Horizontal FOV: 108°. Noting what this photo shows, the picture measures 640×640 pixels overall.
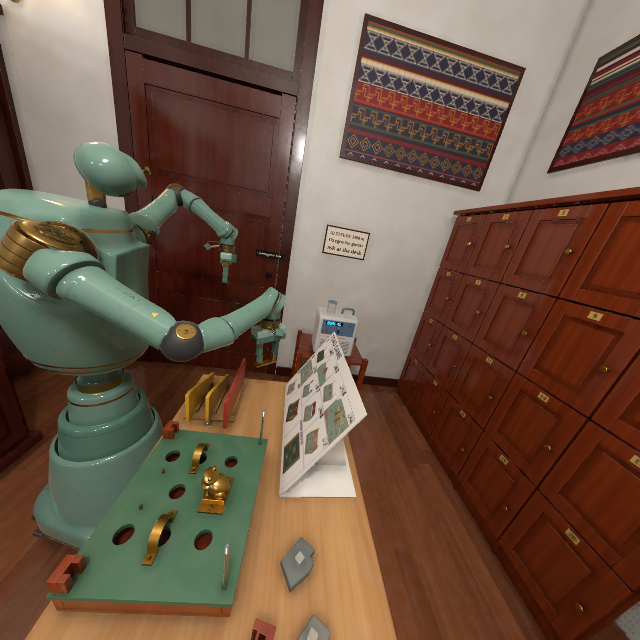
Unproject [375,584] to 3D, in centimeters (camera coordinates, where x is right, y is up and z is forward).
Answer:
(10.5, -50.1, 43.3)

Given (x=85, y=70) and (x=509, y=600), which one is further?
(x=85, y=70)

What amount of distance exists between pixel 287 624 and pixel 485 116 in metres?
2.647

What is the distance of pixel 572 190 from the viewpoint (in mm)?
1431

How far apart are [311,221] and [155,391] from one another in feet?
5.995

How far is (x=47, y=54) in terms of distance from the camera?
4.483 feet

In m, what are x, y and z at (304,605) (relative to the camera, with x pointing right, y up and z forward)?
(-0.027, -0.491, 0.393)

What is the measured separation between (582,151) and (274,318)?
2122 millimetres

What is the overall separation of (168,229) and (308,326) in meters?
1.352

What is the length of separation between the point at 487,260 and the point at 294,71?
1.758 meters

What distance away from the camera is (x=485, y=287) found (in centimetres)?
144.0

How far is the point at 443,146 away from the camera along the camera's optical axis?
1.691 meters

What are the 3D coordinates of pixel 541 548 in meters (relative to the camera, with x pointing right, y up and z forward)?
(0.947, -0.977, 0.978)

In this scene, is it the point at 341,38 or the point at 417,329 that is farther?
the point at 417,329

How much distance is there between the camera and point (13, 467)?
1.166 metres

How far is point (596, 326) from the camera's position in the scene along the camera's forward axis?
909mm

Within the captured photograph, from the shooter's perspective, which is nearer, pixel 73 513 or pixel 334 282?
pixel 73 513

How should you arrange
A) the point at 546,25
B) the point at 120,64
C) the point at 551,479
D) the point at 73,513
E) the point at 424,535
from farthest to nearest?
the point at 546,25, the point at 120,64, the point at 424,535, the point at 551,479, the point at 73,513

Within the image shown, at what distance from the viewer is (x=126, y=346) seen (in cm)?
69.3

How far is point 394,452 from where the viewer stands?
1.675m

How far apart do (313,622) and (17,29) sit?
2933mm

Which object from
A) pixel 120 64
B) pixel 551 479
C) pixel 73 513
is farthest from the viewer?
pixel 120 64

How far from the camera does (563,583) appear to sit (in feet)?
2.932
